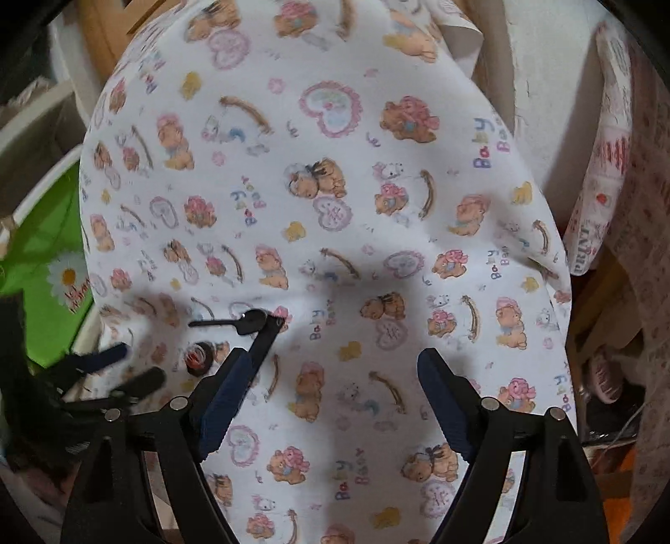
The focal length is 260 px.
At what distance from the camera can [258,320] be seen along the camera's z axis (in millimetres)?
231

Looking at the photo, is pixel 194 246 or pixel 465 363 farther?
pixel 194 246

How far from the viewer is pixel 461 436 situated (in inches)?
2.51

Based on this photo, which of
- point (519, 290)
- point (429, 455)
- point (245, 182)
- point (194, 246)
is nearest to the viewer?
point (429, 455)

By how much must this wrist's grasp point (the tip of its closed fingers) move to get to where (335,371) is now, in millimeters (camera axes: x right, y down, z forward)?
(-1, 32, 59)

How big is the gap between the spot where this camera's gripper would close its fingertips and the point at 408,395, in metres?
0.07

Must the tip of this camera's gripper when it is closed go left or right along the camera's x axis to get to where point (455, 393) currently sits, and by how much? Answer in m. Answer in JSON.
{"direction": "right", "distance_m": 0.041}

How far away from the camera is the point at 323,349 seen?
203 millimetres

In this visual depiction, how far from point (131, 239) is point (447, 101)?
0.980 feet

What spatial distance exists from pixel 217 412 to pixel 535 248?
21.7cm

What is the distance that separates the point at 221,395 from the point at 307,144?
0.14 metres

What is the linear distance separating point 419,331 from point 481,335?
0.163ft

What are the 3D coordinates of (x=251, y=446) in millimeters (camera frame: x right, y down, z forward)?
(-65, 128, 163)

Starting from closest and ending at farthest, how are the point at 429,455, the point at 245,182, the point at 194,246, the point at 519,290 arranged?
the point at 429,455 < the point at 245,182 < the point at 519,290 < the point at 194,246

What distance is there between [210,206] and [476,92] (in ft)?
0.63

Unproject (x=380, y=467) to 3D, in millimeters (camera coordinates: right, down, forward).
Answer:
(29, 121, 134)

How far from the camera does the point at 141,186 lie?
16.5cm

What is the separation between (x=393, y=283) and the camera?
0.713 feet

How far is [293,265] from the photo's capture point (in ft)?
0.69

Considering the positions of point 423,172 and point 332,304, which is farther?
point 332,304

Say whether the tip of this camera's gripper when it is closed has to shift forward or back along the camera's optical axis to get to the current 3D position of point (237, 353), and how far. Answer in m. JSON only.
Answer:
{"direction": "back", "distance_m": 0.029}

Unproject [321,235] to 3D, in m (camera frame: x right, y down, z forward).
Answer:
(-0.010, -0.034, 0.187)

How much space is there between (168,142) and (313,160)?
0.11 m

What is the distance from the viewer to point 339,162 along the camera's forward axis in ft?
0.48

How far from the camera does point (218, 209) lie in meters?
0.18

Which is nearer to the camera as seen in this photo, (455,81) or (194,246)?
(455,81)

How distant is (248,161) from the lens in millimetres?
147
